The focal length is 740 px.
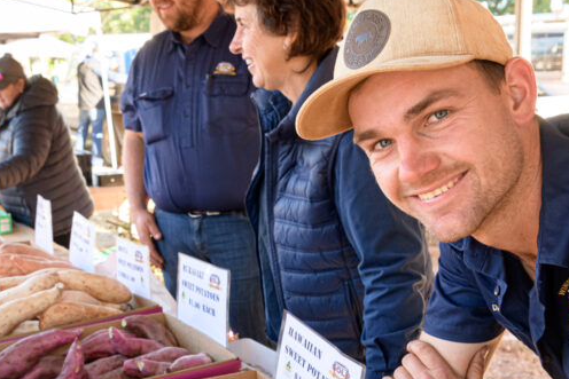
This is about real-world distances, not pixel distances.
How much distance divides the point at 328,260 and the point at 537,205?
1034 millimetres

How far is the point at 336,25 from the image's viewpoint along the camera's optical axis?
8.16ft

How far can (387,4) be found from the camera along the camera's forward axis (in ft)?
4.13

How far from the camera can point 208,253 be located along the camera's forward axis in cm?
355

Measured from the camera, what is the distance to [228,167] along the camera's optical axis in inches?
138

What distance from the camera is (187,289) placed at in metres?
2.41

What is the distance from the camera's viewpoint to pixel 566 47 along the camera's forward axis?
9.07 meters

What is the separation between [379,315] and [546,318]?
2.56ft

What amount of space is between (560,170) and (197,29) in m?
2.69

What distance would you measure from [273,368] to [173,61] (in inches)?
74.7

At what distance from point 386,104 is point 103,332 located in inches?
52.5

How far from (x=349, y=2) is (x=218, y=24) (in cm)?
505

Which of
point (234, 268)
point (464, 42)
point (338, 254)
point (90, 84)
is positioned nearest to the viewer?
point (464, 42)

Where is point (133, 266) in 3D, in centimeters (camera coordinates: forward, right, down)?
(290, -60, 31)

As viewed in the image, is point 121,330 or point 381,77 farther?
point 121,330

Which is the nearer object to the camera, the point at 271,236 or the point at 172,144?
the point at 271,236

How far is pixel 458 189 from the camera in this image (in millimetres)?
1228

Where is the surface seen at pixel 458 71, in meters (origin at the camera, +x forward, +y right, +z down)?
(1.22, 0.28, -0.19)

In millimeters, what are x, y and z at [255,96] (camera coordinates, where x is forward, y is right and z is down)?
(2619, -104, -320)

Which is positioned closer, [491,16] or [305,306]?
[491,16]

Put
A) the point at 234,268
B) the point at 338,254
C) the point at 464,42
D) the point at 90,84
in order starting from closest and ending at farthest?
the point at 464,42, the point at 338,254, the point at 234,268, the point at 90,84

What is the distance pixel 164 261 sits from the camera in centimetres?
384

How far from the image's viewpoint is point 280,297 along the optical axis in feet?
8.07
